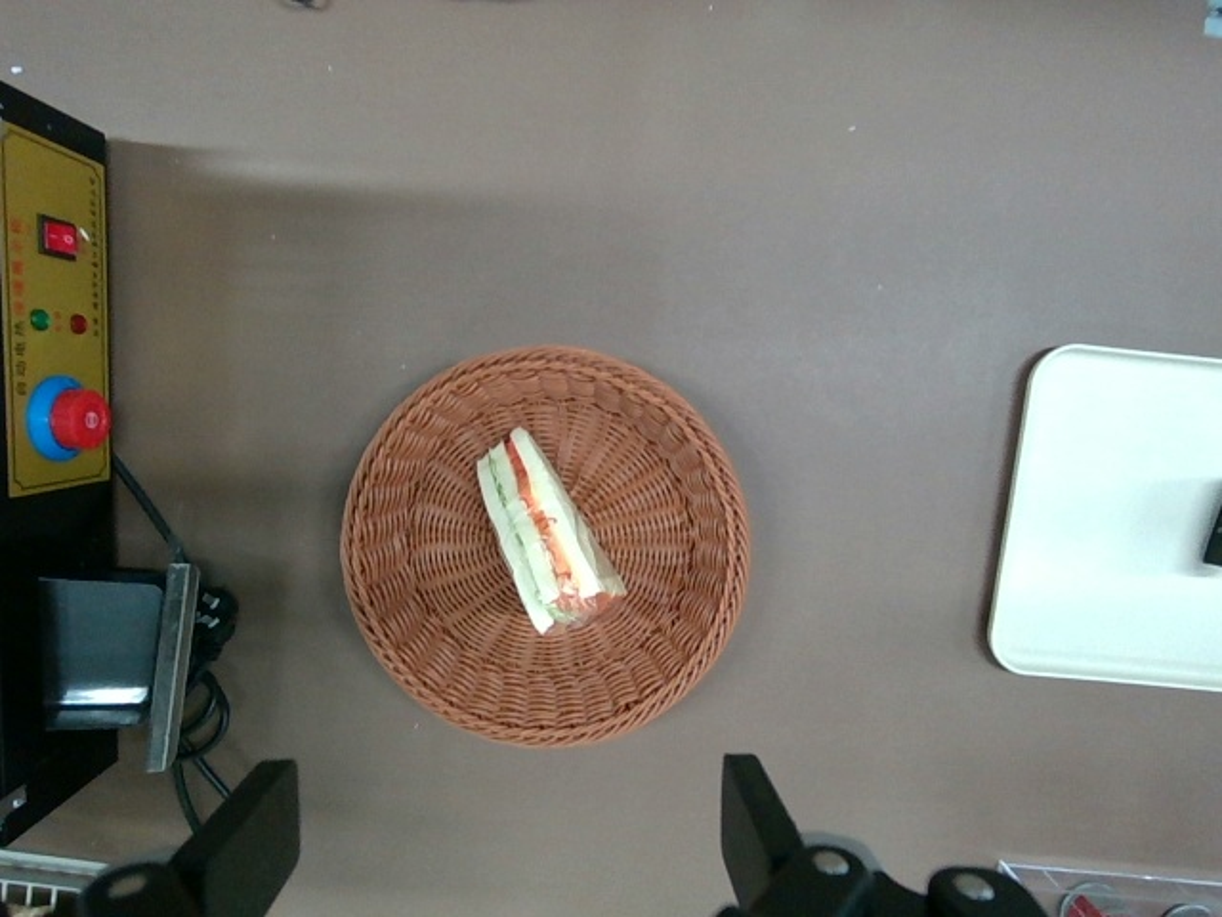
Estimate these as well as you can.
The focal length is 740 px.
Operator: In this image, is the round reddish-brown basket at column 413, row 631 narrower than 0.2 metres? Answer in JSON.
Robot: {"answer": false}
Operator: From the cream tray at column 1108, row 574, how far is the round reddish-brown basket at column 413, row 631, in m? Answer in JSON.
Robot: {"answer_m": 0.553}
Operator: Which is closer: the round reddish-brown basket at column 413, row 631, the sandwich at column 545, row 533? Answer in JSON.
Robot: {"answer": "sandwich"}
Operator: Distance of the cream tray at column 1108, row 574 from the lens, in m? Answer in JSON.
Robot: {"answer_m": 0.593}
